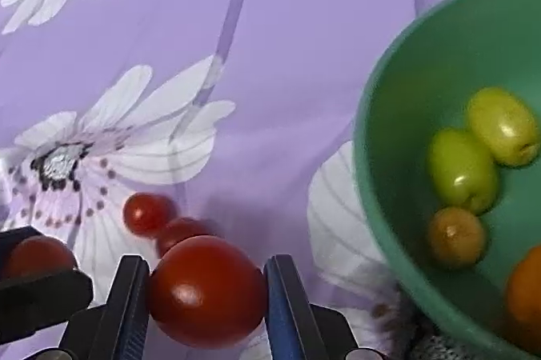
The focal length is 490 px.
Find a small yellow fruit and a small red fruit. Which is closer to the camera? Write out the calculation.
Small yellow fruit: at (455, 234), depth: about 18.8 cm
Small red fruit: at (206, 295), depth: about 10.6 cm
Comparison: 10.6 < 18.8
Closer: small red fruit
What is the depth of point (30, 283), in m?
0.14
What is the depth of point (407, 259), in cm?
13.5
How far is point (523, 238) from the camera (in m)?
0.19
